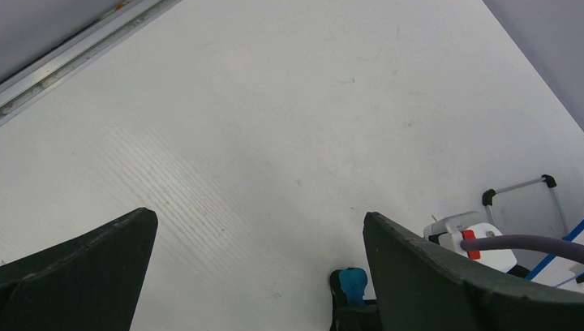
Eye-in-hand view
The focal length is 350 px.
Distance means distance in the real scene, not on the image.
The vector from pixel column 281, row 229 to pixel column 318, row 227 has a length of 4.3 cm.
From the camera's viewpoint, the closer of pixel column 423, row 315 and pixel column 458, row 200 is pixel column 423, row 315.
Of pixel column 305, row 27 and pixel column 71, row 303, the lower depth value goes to pixel column 71, row 303.
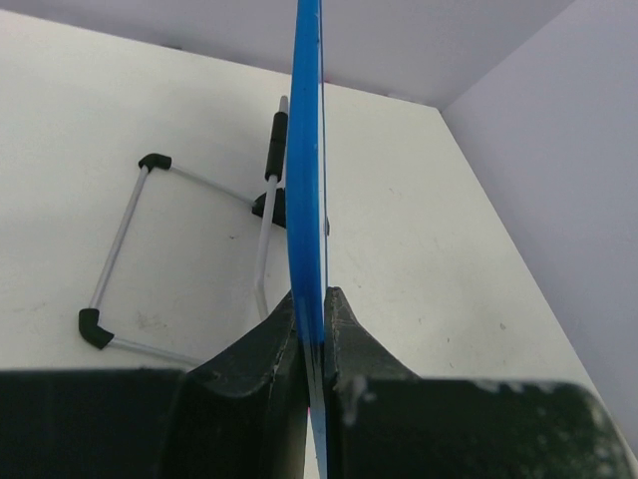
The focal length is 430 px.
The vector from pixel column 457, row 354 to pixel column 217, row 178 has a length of 31.4 cm.
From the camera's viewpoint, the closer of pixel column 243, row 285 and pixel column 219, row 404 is pixel column 219, row 404.
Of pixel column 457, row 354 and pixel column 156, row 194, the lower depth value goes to pixel column 156, row 194.
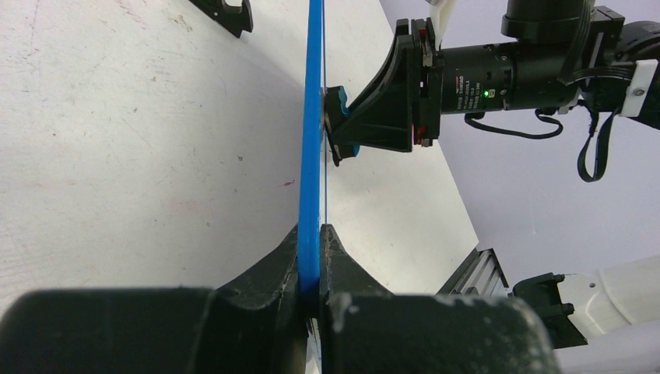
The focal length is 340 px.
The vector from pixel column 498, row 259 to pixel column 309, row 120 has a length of 76.7 cm.
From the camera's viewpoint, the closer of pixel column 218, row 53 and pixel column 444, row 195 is pixel column 218, row 53.
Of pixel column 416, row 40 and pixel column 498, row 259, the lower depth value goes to pixel column 416, row 40.
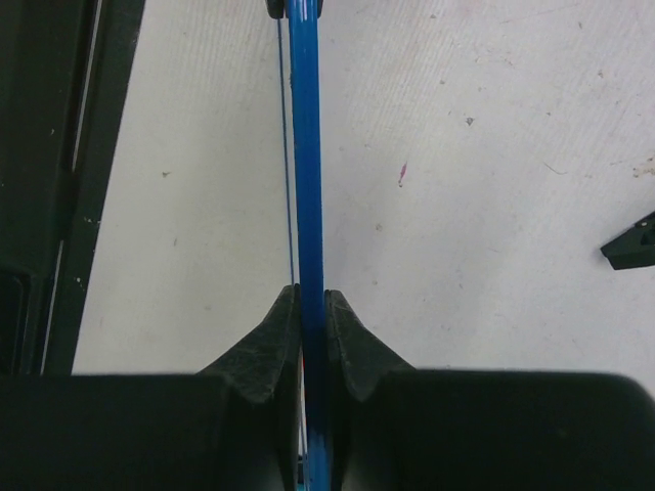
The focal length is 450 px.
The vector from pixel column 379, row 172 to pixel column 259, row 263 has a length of 11.0 cm.
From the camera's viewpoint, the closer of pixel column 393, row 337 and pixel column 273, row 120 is pixel column 273, row 120.
